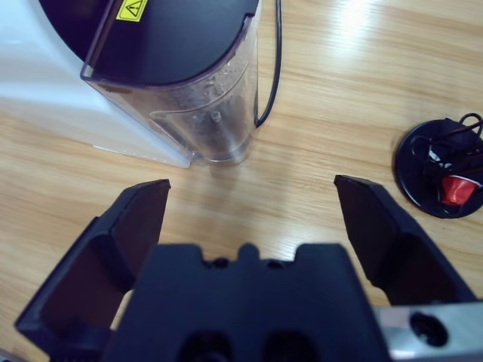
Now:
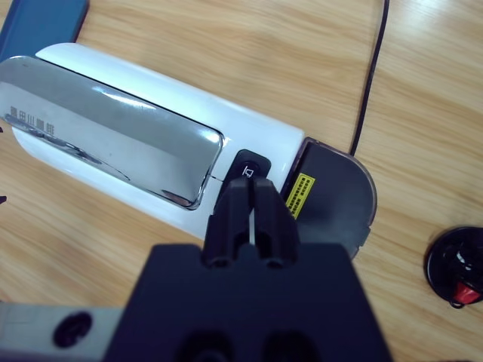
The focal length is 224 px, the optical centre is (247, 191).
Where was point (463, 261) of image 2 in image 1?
[438, 159]
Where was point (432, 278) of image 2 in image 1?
[410, 192]
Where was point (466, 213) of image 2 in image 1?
[422, 109]
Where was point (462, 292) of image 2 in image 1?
[451, 190]
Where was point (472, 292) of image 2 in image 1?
[464, 184]
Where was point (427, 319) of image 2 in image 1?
hidden
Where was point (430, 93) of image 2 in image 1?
out of view
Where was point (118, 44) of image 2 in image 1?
hidden
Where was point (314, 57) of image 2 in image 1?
out of view
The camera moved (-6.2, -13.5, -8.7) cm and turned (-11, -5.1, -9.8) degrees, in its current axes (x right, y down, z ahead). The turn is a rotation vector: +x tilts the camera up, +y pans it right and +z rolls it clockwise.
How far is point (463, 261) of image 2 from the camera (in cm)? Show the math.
In image 1: (438, 159)
Lens distortion: small
With the camera's turn undone = (438, 159) rotated by (11, 5.1, 9.8) degrees = (490, 148)
Disparity in y = 148 − 261 = -113 px
Pixels from centre = 148 − 191 = -43 px
Depth = (focal length × move down − pixels from centre × move ahead) ÷ disparity = (224 × (-13.5) − (-43) × (-8.7)) ÷ (-113) = (-3024 − 374.1) ÷ (-113) = -3398.1 ÷ (-113) = 30.1 cm
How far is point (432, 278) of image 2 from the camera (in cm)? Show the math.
In image 1: (410, 192)
Lens distortion: small
With the camera's turn undone = (410, 192) rotated by (11, 5.1, 9.8) degrees = (445, 179)
Disparity in y = 179 − 278 = -99 px
Pixels from centre = 179 − 191 = -12 px
Depth = (focal length × move down − pixels from centre × move ahead) ÷ disparity = (224 × (-13.5) − (-12) × (-8.7)) ÷ (-99) = (-3024 − 104.4) ÷ (-99) = -3128.4 ÷ (-99) = 31.6 cm
